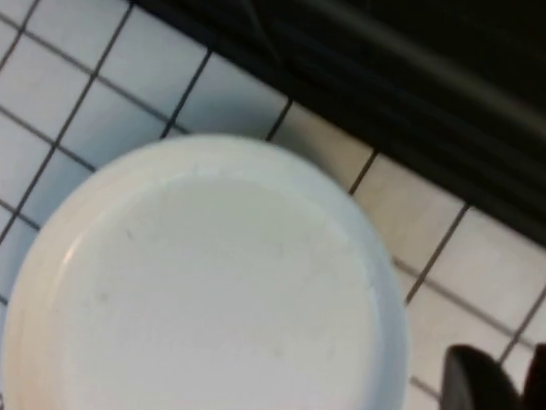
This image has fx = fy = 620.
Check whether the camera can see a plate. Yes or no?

yes

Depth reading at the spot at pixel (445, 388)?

around 10.3 cm

